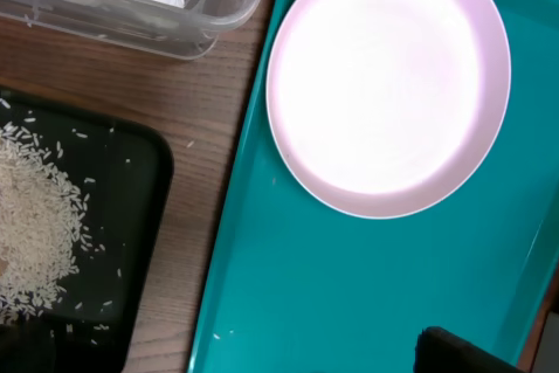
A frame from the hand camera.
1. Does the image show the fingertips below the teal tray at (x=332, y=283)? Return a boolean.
true
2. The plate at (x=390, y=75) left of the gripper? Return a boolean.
false
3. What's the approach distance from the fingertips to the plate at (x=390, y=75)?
about 229 millimetres
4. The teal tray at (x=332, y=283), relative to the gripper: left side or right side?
right
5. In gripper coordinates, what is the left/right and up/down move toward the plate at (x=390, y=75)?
right: 116 millimetres and up: 36 millimetres
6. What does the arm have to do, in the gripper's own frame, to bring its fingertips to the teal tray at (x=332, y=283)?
right: 81 millimetres, down: 126 millimetres and forward: 188 millimetres
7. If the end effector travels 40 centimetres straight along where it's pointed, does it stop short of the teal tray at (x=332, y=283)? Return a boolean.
false
